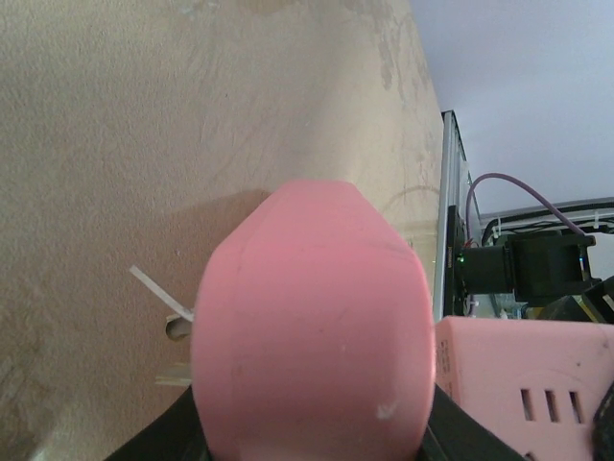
The distance from the camera to the spot at pixel (490, 368) comes out to 102 millimetres.
The spot at pixel (498, 289) is at a depth of 465 millimetres.
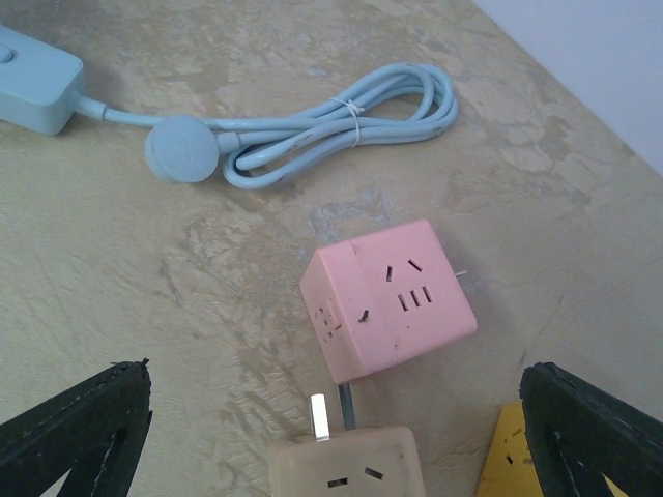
The distance from the camera to the spot at pixel (240, 139) comes out to 233 millimetres.
The spot at pixel (341, 186) is at a depth of 265 millimetres.
